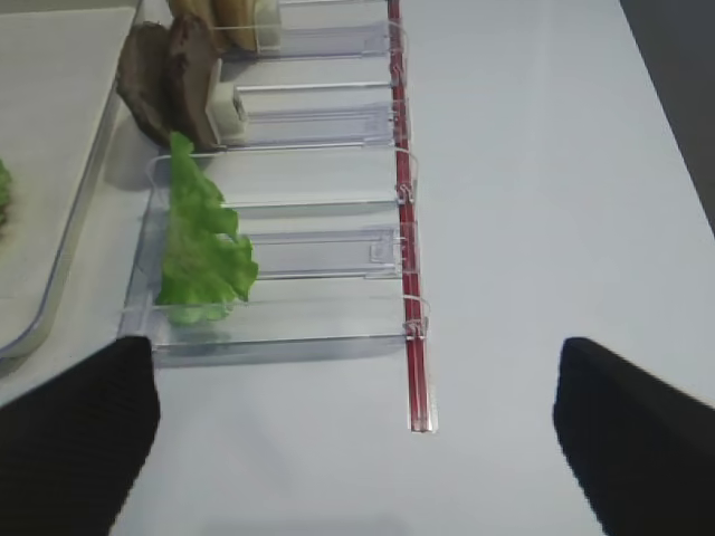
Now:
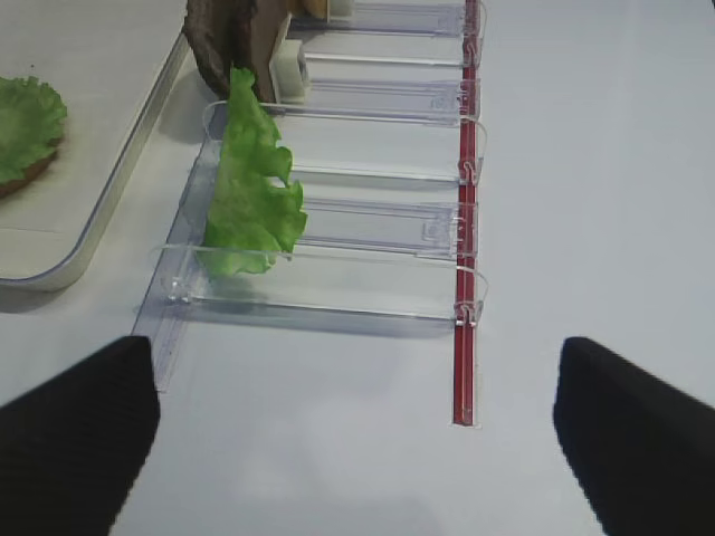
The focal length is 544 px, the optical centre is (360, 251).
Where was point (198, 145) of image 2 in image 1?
[146, 193]
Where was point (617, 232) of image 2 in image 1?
[542, 235]
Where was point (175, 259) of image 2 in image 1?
[138, 309]
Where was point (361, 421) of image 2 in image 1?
[329, 443]
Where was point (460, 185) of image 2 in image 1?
[400, 205]
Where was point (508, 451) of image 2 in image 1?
[463, 452]
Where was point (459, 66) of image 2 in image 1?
[388, 85]
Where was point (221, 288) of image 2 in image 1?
[184, 333]
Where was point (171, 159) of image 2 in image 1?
[120, 208]
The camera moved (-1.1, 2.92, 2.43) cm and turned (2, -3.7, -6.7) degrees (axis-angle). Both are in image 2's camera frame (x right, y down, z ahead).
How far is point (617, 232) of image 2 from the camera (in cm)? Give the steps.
In image 1: (542, 235)
Lens distortion: small
Without the rotation = (542, 235) rotated by (-2, 3.7, 6.7) degrees = (581, 278)
Disparity in y = 278 - 232 = 46 px
Pixels from centre = 278 - 251 = 27 px
Depth = (focal length * move down - pixels from centre * move ahead) / disparity = (544 * 2.92 - 27 * 2.43) / 46 = (1588.48 - 65.61) / 46 = 1522.87 / 46 = 33.1 cm
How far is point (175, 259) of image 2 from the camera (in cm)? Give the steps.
In image 1: (138, 309)
Lens distortion: small
Without the rotation = (138, 309) rotated by (-2, 3.7, 6.7) degrees = (171, 303)
Disparity in y = 303 - 259 = 44 px
Pixels from centre = 303 - 251 = 52 px
Depth = (focal length * move down - pixels from centre * move ahead) / disparity = (544 * 2.92 - 52 * 2.43) / 44 = (1588.48 - 126.36) / 44 = 1462.12 / 44 = 33.2 cm
